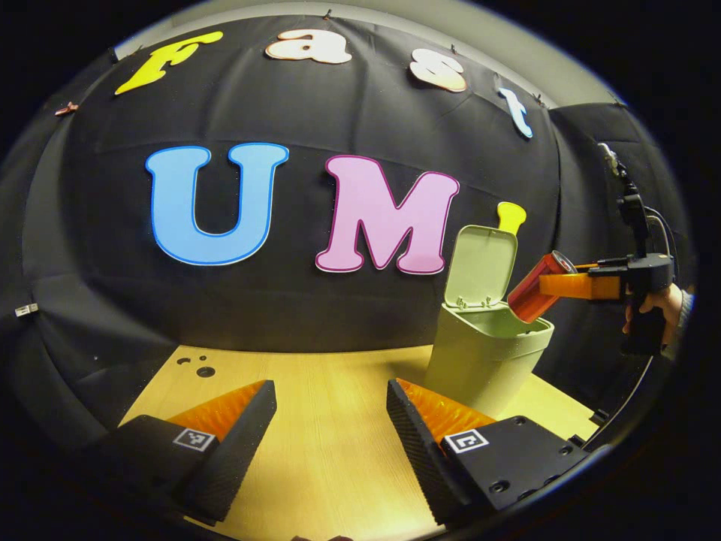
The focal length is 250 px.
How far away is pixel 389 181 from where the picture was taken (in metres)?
0.527

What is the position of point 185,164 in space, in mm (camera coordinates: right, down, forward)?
(-363, -265, 365)

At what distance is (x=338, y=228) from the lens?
530 mm

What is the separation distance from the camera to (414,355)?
721mm

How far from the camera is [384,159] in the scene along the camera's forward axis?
507 millimetres

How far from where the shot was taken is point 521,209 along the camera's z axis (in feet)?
2.207

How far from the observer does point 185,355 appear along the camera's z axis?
1.750 ft

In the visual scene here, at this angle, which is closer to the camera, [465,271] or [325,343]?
[465,271]

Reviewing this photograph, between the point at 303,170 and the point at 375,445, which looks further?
the point at 303,170

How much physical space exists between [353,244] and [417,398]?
466 millimetres

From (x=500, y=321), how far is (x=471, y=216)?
1.100 ft

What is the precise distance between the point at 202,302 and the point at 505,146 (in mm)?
1047

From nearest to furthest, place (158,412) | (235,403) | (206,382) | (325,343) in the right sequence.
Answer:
(235,403) < (158,412) < (206,382) < (325,343)

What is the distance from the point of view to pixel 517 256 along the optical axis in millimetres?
734

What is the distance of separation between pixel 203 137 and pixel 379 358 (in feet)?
2.693

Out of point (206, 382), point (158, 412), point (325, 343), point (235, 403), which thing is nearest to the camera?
point (235, 403)

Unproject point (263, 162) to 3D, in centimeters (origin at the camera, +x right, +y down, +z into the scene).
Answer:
(-19.6, -26.1, 42.8)

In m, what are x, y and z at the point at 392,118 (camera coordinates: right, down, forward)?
(0.093, -0.423, 0.477)

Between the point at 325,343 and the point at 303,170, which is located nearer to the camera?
the point at 303,170

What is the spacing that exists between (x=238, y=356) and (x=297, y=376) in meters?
0.200

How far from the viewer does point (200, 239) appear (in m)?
0.433

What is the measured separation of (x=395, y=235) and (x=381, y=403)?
17.94 inches

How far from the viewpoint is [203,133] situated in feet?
1.179
